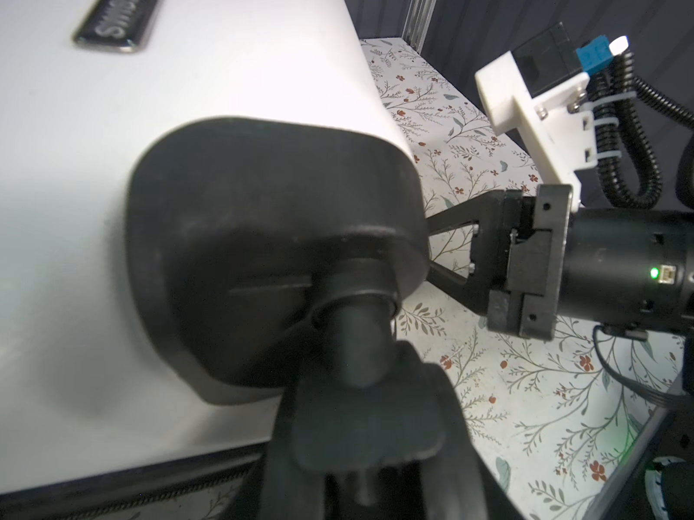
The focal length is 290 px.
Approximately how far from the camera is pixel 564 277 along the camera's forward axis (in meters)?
0.135

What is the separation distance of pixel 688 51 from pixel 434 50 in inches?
17.39

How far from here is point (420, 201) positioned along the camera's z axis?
0.086 m

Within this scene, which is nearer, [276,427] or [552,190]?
[276,427]

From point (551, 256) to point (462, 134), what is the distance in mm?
416

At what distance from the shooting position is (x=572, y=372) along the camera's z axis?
0.280 metres

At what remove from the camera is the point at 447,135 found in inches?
18.28

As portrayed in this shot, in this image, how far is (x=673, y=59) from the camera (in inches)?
13.42

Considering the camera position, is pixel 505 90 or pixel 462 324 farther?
pixel 462 324

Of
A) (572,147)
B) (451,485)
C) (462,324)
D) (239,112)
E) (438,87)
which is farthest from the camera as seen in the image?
(438,87)

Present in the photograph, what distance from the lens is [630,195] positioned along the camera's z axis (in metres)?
0.143

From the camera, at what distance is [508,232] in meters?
0.151

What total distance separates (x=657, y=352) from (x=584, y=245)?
314 millimetres

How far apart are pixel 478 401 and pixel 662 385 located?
219mm

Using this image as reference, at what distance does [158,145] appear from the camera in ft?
0.235

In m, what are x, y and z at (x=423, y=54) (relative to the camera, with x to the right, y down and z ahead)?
(0.182, -0.453, 0.677)

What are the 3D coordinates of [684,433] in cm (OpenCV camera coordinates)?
(32.5, 15.7, 25.6)
